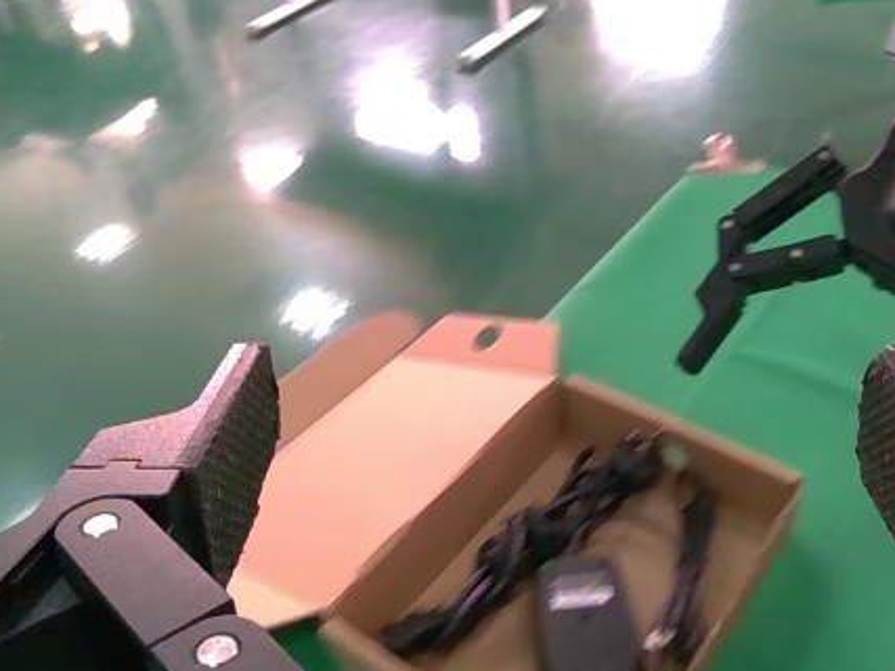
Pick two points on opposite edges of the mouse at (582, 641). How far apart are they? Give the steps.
Actual size ~ 5.7 cm
Edge pixels: (536, 646), (641, 635)
Apparent size = sqrt((641 - 536)**2 + (646 - 635)**2) = 106 px
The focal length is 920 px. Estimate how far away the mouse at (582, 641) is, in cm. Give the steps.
Depth = focal length * actual size / apparent size = 920 * 5.7 / 106 = 49.5 cm
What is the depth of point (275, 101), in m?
3.123
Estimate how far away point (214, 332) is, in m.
2.142
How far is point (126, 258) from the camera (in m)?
2.384
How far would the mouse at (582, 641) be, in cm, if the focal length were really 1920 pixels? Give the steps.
Depth = focal length * actual size / apparent size = 1920 * 5.7 / 106 = 103.2 cm
